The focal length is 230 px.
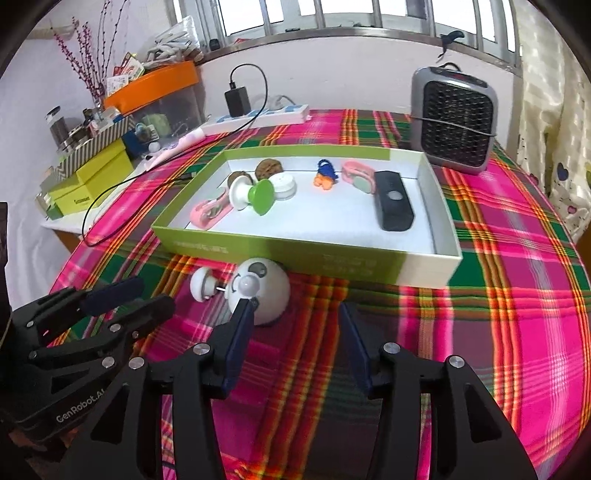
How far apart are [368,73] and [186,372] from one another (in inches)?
24.42

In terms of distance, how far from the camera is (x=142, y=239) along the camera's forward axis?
22.7 cm

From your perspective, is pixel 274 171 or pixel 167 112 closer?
pixel 274 171

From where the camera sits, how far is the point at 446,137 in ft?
0.672

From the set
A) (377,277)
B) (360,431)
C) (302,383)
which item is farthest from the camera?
(377,277)

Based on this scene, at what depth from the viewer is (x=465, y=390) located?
0.153ft

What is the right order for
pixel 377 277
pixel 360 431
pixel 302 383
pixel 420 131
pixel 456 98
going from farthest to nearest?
pixel 420 131
pixel 456 98
pixel 377 277
pixel 302 383
pixel 360 431

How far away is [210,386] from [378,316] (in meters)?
0.107

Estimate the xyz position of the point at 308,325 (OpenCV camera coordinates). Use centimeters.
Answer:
(0.9, 4.9, 13.7)

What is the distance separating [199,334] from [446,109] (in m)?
0.330

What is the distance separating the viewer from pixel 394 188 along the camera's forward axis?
0.590 feet

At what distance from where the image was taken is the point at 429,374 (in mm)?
62

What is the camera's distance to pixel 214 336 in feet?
0.281

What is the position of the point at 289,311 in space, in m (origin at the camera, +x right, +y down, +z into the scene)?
(-0.003, 0.042, 0.145)

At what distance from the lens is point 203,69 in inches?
18.71

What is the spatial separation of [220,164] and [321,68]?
16.25 inches

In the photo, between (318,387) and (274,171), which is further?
(274,171)

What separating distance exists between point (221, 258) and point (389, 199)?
14.6cm

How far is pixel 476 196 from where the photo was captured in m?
0.193

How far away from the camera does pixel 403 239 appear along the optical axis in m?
0.170

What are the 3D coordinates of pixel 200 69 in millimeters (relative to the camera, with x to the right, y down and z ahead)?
(-275, -525, 475)

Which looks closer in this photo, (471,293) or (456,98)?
(471,293)

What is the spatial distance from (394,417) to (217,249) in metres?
0.157
